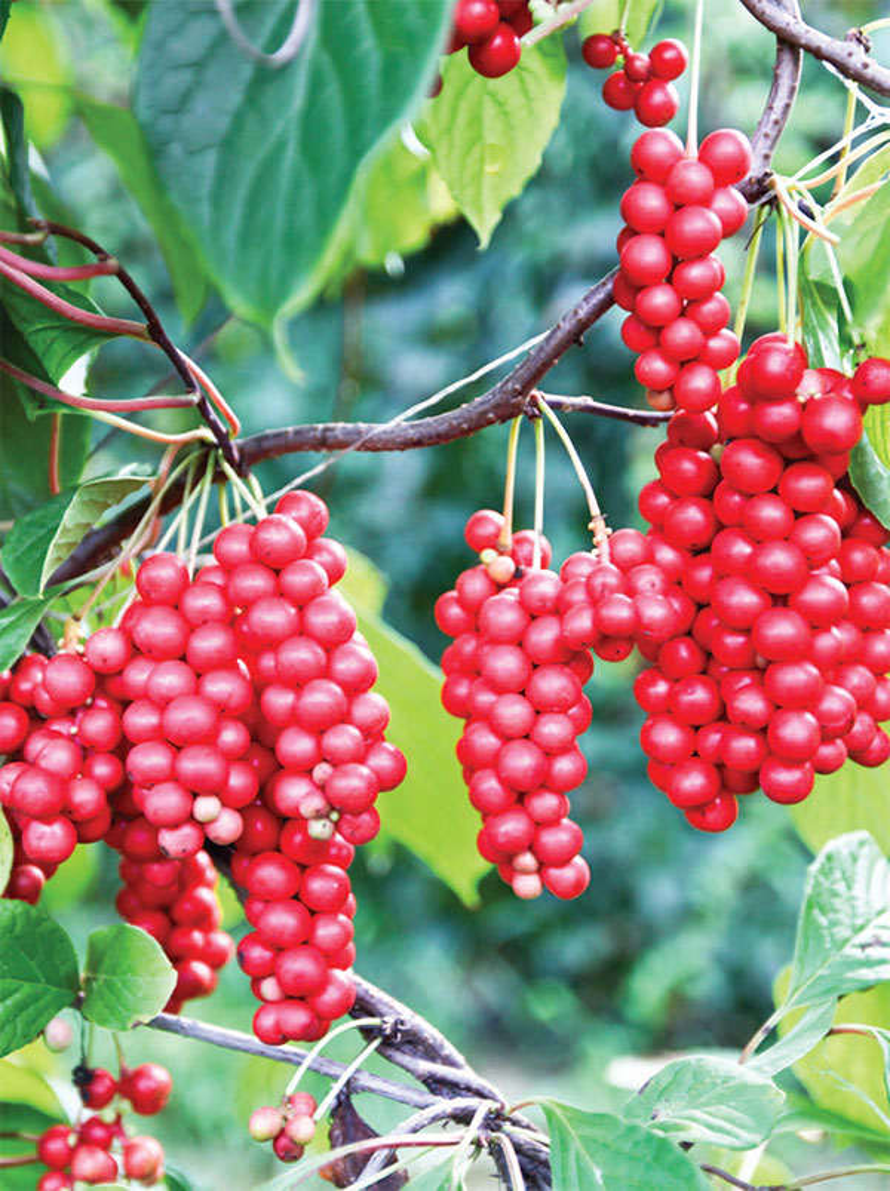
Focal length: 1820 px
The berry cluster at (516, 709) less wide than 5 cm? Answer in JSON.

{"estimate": true}

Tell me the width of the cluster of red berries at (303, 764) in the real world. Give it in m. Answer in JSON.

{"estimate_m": 0.021}

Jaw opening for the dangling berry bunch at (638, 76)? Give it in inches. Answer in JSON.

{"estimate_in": 0.5}

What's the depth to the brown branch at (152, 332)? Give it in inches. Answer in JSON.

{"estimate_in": 10.9}

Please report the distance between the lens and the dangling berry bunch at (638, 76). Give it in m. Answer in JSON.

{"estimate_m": 0.290}

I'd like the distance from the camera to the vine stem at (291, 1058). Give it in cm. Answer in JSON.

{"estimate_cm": 27.3}

